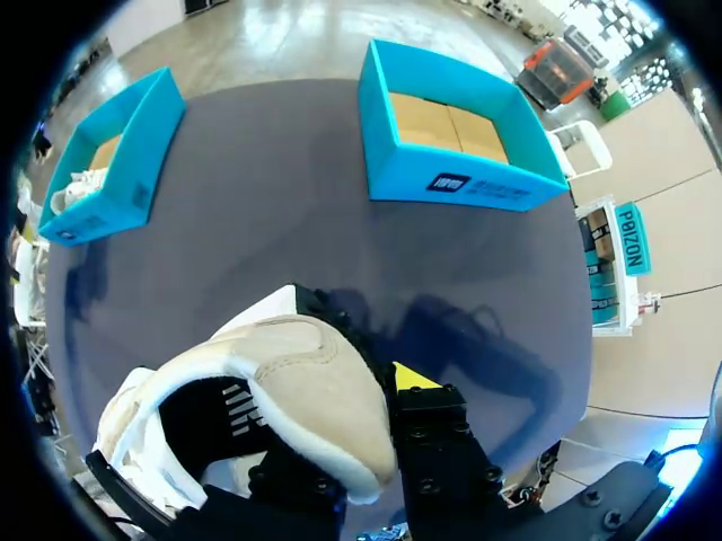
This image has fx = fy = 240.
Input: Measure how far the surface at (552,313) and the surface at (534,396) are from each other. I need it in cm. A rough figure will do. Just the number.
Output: 20
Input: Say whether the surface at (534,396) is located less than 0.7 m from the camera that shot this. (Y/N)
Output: Y
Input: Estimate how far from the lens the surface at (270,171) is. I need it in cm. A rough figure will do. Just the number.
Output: 33
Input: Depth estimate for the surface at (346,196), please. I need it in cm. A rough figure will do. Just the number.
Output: 36
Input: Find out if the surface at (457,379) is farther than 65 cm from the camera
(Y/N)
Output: N
